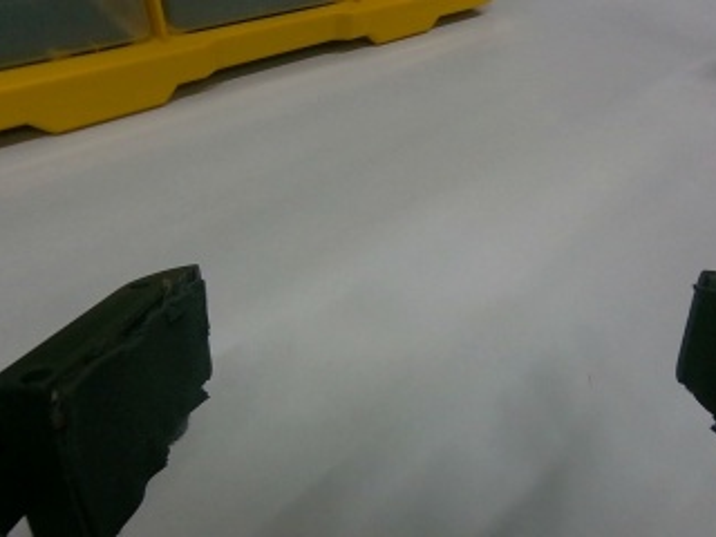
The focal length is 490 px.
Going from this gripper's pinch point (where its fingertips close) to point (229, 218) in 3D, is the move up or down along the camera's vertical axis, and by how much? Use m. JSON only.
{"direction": "up", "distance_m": 0.027}

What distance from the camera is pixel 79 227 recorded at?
182mm

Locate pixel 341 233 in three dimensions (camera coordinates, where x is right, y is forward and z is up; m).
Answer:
(-0.006, 0.190, 0.013)

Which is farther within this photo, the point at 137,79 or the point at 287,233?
the point at 137,79

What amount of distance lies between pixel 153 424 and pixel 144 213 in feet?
0.433

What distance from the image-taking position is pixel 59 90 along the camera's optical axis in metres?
0.208

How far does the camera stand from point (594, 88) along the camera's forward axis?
0.972ft

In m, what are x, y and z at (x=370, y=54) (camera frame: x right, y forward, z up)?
(0.008, 0.297, 0.131)

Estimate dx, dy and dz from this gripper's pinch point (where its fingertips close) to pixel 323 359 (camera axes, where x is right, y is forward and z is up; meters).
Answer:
(-0.030, 0.040, -0.021)

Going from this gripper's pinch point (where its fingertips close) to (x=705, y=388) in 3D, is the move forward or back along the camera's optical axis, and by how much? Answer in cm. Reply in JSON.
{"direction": "back", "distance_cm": 3.4}

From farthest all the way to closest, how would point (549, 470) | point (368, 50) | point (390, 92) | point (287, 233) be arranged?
point (368, 50) > point (390, 92) > point (287, 233) > point (549, 470)

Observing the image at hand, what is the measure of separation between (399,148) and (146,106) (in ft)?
0.393

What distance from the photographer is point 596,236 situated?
0.201 m

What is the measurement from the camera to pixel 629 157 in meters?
0.245

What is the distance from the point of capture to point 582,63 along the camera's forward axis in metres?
0.321

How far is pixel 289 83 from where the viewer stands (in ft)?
0.867

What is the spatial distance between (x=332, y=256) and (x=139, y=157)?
3.79 inches

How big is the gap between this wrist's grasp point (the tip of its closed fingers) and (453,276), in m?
0.069

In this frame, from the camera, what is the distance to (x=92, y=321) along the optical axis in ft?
0.236

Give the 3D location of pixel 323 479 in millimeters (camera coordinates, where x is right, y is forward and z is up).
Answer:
(-9, 128, -55)

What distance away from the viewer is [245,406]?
140 mm

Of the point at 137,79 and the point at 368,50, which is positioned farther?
the point at 368,50

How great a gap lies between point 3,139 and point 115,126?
0.041m

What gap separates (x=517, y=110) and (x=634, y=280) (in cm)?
12.7

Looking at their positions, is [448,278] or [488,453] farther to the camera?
[448,278]

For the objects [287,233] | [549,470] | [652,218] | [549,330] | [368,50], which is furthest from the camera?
[368,50]
